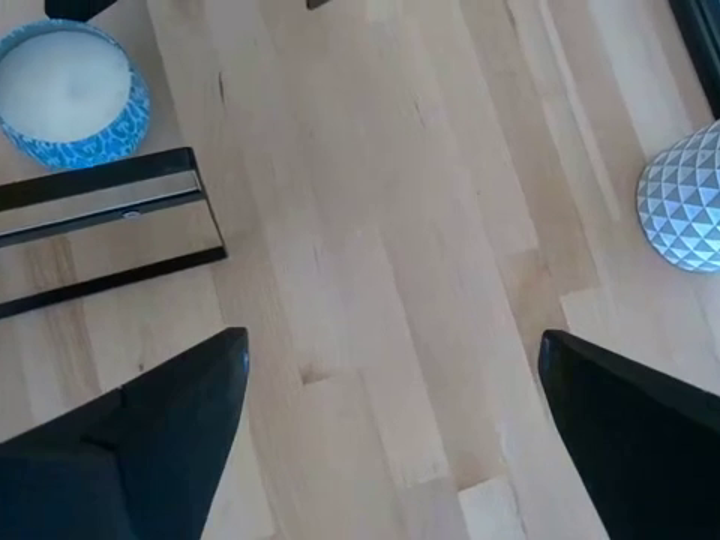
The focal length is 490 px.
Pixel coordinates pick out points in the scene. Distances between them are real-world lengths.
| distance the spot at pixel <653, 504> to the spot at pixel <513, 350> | 0.354 meters |
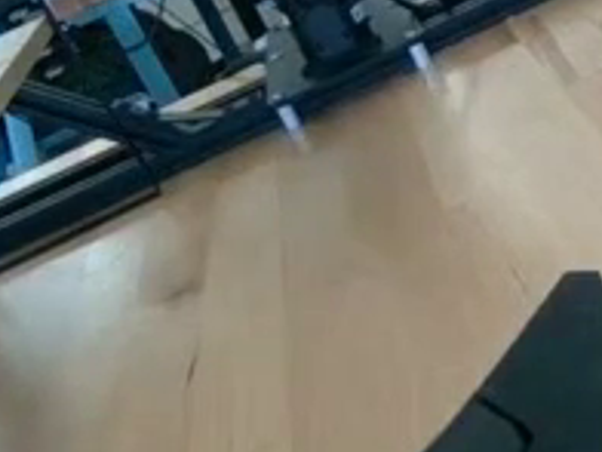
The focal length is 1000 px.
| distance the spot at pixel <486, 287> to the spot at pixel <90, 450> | 0.200 meters |
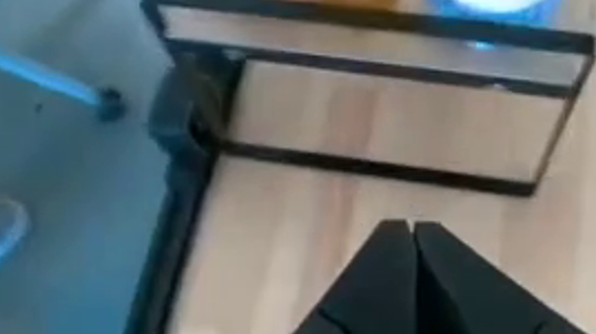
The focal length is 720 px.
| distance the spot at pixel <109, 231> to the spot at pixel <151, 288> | 0.944 meters |
